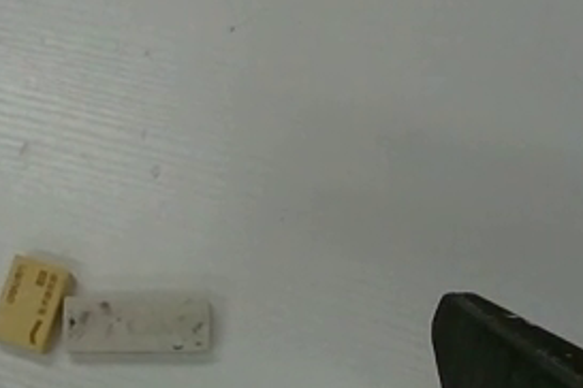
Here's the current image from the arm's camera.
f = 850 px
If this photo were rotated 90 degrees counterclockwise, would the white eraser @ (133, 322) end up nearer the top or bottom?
bottom
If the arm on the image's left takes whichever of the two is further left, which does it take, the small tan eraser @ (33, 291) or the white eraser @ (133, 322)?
the small tan eraser
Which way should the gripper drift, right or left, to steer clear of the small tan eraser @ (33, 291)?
right
